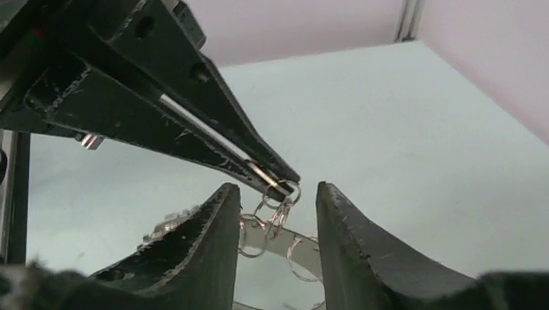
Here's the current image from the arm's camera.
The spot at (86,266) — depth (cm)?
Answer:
In this image, the depth of the spot at (86,266) is roughly 46.2 centimeters.
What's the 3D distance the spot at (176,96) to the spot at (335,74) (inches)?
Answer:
The actual distance between the spot at (176,96) and the spot at (335,74) is close to 25.0 inches.
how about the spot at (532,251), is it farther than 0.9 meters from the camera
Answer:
no
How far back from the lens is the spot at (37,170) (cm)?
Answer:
From the viewpoint of this photo, the spot at (37,170) is 56.0 centimeters away.
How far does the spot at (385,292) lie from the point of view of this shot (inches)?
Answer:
In camera coordinates, the spot at (385,292) has a depth of 2.4 inches.
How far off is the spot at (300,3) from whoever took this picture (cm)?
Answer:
From the lens, the spot at (300,3) is about 81.6 centimeters away.
